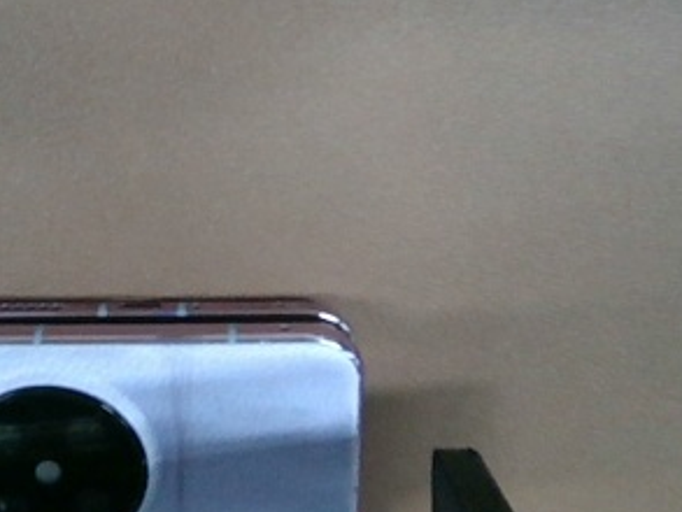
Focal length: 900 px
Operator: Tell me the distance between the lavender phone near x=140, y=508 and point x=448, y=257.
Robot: 66 mm.
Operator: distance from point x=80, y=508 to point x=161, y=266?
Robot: 41 mm.
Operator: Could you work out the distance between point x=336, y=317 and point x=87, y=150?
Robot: 51 mm.
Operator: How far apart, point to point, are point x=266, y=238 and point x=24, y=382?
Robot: 46 mm.
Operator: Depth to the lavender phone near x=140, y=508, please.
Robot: 151 mm.
